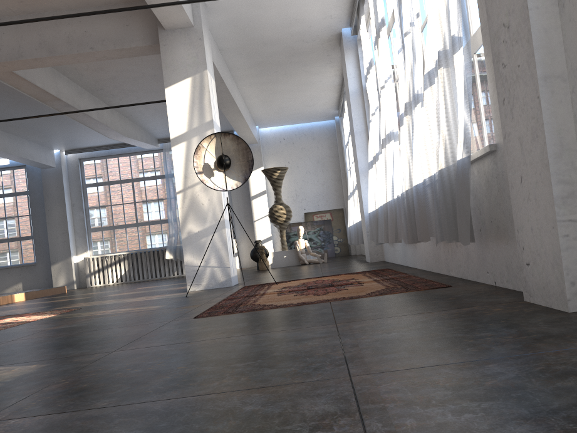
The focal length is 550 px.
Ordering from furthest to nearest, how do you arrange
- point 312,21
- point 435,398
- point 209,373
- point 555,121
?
1. point 312,21
2. point 555,121
3. point 209,373
4. point 435,398

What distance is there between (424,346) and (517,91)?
1.30 metres

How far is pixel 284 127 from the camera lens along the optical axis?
1639 centimetres

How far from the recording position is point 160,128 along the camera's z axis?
15.0 m

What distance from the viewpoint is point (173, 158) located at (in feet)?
24.3

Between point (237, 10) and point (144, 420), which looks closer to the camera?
point (144, 420)

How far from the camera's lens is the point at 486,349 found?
68.4 inches

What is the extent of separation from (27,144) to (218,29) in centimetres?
813

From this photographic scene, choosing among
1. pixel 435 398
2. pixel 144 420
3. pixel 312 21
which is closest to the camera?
pixel 435 398

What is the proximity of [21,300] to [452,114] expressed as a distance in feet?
34.8

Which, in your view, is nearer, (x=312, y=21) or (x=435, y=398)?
(x=435, y=398)

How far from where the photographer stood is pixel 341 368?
1.75m

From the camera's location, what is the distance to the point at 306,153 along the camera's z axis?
16310 mm

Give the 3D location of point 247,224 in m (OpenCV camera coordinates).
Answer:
(-1.20, 0.24, 16.28)

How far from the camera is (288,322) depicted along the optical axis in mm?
3013

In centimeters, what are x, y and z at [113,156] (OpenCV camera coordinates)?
(-510, -175, 1655)

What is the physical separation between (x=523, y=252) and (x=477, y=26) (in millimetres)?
1746

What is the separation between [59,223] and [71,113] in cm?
607

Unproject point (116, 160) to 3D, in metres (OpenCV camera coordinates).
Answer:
(-4.98, -1.64, 16.53)

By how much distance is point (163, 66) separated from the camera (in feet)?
24.6

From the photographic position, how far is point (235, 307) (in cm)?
423

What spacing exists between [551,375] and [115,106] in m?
10.1

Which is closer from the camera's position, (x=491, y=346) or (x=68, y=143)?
(x=491, y=346)
